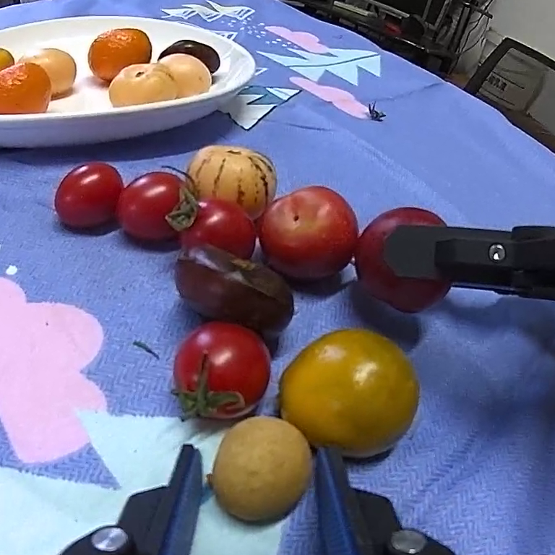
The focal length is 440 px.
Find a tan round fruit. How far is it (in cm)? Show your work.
Location: (259, 479)
Edges: (245, 520), (279, 419)
Size in pixels = √((279 − 245)² + (520 − 419)²) = 107 px
Real size ≈ 2.9 cm
Depth = focal length × real size ÷ size in pixels = 440 × 2.9 ÷ 107 = 11.9 cm
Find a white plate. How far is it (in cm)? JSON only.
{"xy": [82, 117], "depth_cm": 18.1}
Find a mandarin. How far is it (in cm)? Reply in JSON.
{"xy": [118, 48], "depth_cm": 24.7}
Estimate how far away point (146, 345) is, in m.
0.15
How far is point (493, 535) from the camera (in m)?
0.12
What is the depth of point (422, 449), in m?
0.14
